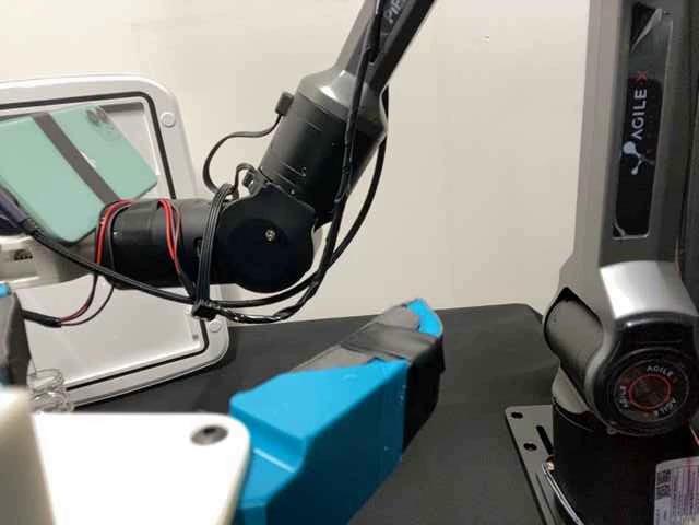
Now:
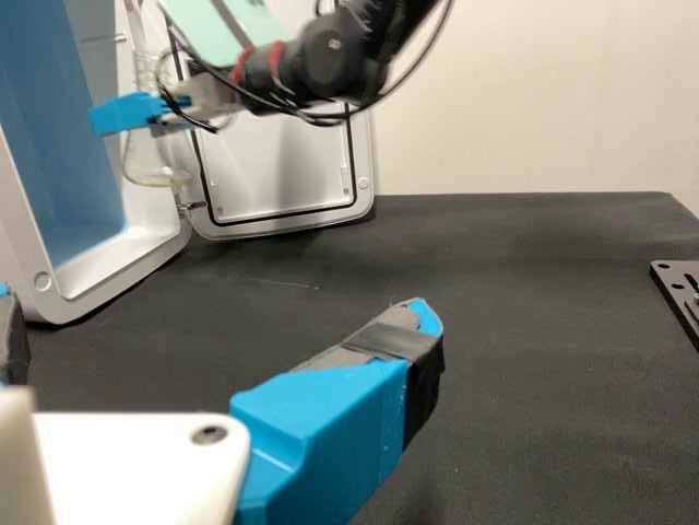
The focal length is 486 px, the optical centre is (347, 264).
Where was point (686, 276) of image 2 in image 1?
[538, 429]
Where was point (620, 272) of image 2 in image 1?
[477, 424]
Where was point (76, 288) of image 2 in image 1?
out of view
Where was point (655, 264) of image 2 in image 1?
[509, 412]
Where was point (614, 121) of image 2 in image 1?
[463, 240]
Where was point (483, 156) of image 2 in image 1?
[346, 279]
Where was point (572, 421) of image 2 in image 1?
out of view
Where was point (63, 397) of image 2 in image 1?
out of view
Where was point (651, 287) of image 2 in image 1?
[506, 444]
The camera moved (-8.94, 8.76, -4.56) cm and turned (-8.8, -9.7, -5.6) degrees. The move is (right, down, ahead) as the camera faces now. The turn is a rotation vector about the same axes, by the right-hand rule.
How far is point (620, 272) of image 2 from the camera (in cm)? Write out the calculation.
Same point in image 1: (477, 424)
Lens distortion: small
Without the rotation = (477, 424) rotated by (8.8, 9.7, 5.6) degrees = (549, 367)
Disparity in y = 367 - 272 = 95 px
Pixels from centre = 367 - 264 = 103 px
Depth = (focal length * move down - pixels from centre * move ahead) / disparity = (486 * 8.76 - 103 * (-4.56)) / 95 = (4257.36 - (-469.68)) / 95 = 4727.04 / 95 = 49.8 cm
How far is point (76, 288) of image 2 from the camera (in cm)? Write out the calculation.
Same point in image 1: out of view, so can't triangulate
Estimated depth: about 53.0 cm
